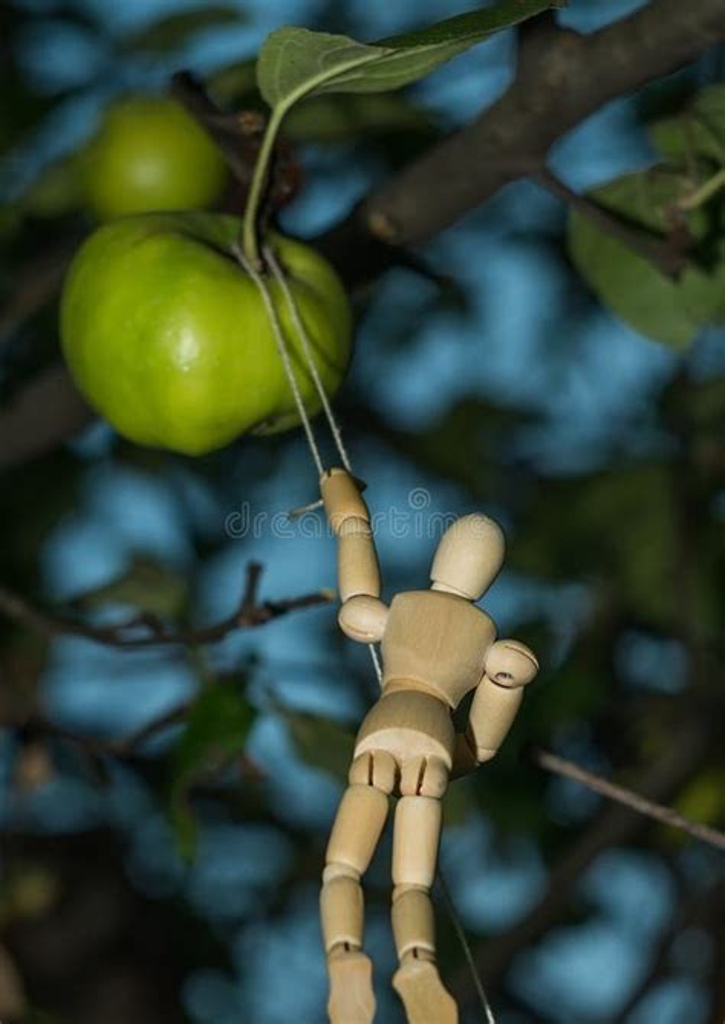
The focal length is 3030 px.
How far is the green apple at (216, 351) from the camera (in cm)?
79.0
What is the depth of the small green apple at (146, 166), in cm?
108.8
